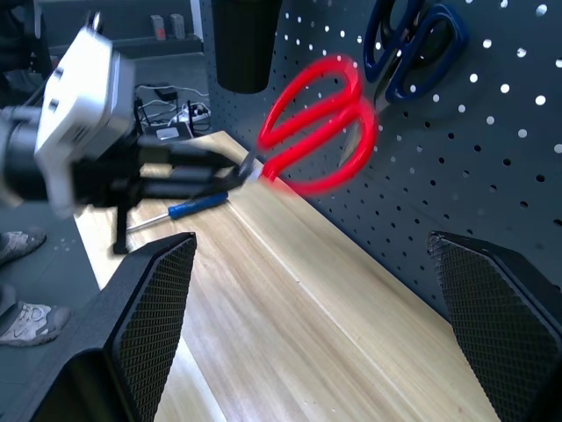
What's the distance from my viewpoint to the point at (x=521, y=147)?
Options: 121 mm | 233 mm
233 mm

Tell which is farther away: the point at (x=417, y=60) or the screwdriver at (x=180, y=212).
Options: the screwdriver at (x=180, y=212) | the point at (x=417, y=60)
the screwdriver at (x=180, y=212)

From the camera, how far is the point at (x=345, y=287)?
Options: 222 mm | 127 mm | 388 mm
388 mm

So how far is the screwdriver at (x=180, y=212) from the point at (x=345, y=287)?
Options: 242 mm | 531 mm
242 mm

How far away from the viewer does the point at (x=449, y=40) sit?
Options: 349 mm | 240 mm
240 mm

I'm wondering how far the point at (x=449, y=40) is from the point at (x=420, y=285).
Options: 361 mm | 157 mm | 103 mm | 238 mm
238 mm

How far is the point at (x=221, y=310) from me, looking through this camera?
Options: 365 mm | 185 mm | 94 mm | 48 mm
365 mm

